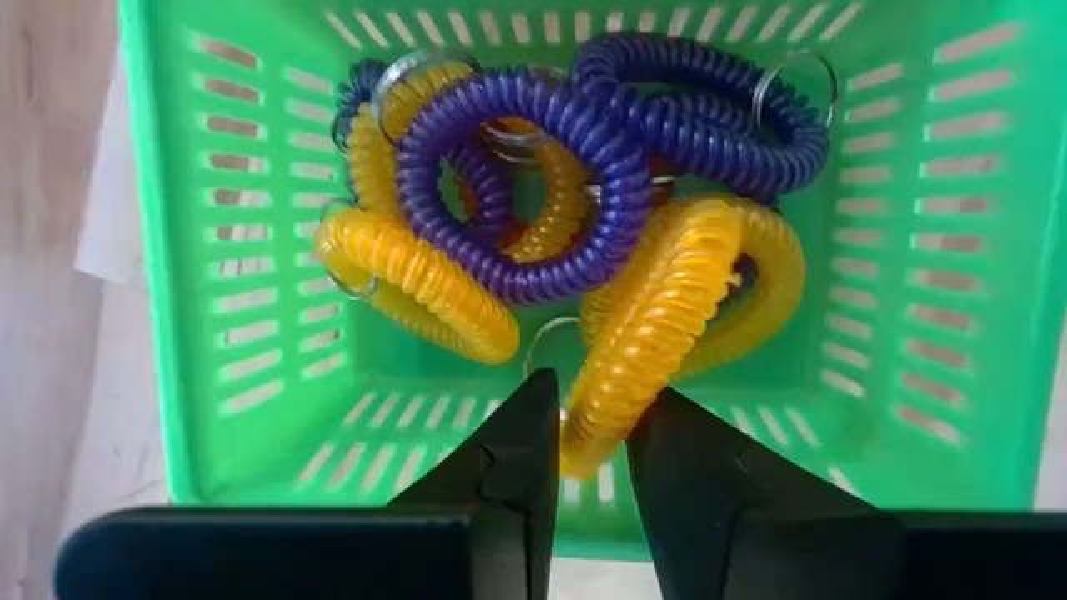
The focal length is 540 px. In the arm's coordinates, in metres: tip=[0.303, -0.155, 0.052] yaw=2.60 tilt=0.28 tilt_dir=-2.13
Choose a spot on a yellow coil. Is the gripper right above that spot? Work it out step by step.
Yellow coil: at (657, 334)
Where the gripper would land: (587, 397)
Gap right in the picture ≈ 0.010 m
Gap up in the picture ≈ 0.015 m
Picture right, in the arm's axes = (cos(yaw), sin(yaw)) = (cos(2.60), sin(2.60)) = (-0.857, 0.516)
Picture up, in the arm's axes = (-sin(yaw), cos(yaw)) = (-0.516, -0.857)
Move = gap right * picture right + gap up * picture up = 0.010 * (-0.857, 0.516) + 0.015 * (-0.516, -0.857) = (-0.016, -0.008) m
Target = tip + move = (0.303, -0.155) + (-0.016, -0.008) = (0.287, -0.163) m
Length of the move = sqrt((-0.016)^2 + (-0.008)^2) = 0.018 m
Lined up (within 0.02 m)? 0.018 < 0.02, so yes
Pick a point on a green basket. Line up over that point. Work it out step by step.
Green basket: at (934, 250)
Where the gripper would land: (587, 397)
Gap right in the picture ≈ 0.065 m
Gap up in the picture ≈ 0.029 m
Picture right, in the arm's axes = (cos(yaw), sin(yaw)) = (cos(2.60), sin(2.60)) = (-0.857, 0.516)
Picture up, in the arm's axes = (-sin(yaw), cos(yaw)) = (-0.516, -0.857)
Move = gap right * picture right + gap up * picture up = 0.065 * (-0.857, 0.516) + 0.029 * (-0.516, -0.857) = (-0.071, 0.009) m
Target = tip + move = (0.303, -0.155) + (-0.071, 0.009) = (0.232, -0.146) m
Length of the move = sqrt((-0.071)^2 + 0.009^2) = 0.072 m
Lined up already (within 0.02 m)? 0.072 >= 0.02, so no
